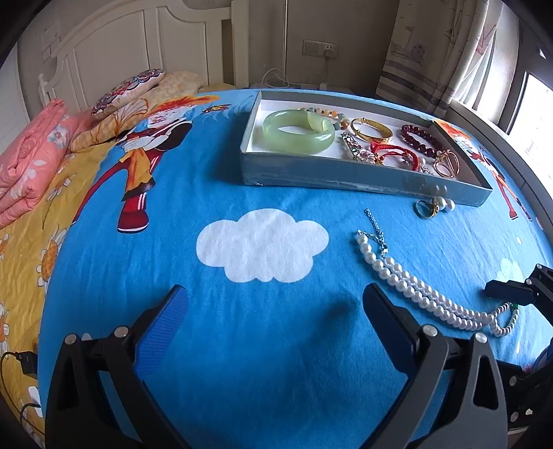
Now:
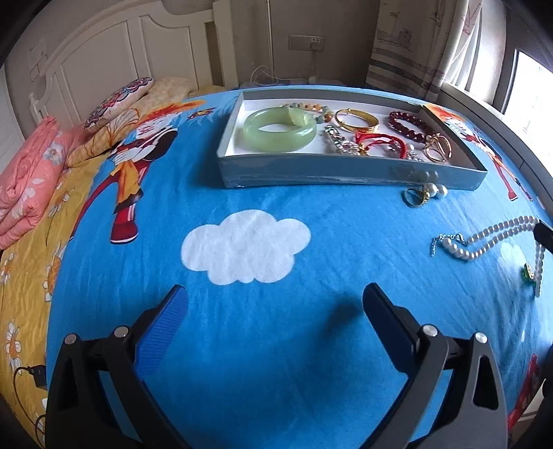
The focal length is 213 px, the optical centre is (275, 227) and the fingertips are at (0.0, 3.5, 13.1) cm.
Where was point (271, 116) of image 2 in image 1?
[290, 118]
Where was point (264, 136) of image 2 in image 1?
[284, 137]
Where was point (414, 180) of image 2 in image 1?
[425, 193]
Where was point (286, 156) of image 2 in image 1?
[305, 158]
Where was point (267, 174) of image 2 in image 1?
[287, 175]
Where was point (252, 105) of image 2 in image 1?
[270, 105]
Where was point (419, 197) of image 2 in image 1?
[429, 209]
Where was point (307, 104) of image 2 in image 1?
[323, 109]
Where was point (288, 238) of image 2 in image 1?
[307, 239]
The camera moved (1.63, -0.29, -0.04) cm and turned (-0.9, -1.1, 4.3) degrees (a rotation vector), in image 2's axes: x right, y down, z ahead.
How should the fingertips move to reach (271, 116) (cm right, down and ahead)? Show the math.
Match in image 1: (290, 118)
Lens distortion: significant, but it mostly cancels in the depth
Corrected for the turn = (290, 118) rotated by (0.9, 1.1, -4.3) degrees = (286, 113)
Parallax in x = 286 − 271 = 15 px
Pixels from centre = 286 − 275 = 11 px
Depth = (focal length × move right − pixels from centre × move ahead) / parallax = (213 × 1.63 − 11 × (-0.04)) / 15 = (347.19 − (-0.44)) / 15 = 347.63 / 15 = 23.2 cm
Right of the camera ≈ -0.5 cm
Down from the camera ≈ -13.4 cm
Offset = (right, down, depth) − fingertips = (-0.5, -13.4, 23.2) − (0.0, 3.5, 13.1) = (-0.5, -16.9, 10.1) cm
Between the fingers? no
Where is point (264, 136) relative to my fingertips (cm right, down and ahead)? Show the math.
Match in image 1: (284, 137)
Lens distortion: too large to triangulate
Depth by eye ≈ 18.7 cm
Right of the camera ≈ -1.1 cm
Down from the camera ≈ -8.5 cm
Offset = (right, down, depth) − fingertips = (-1.1, -8.5, 18.7) − (0.0, 3.5, 13.1) = (-1.1, -12.0, 5.6) cm
Between the fingers? no
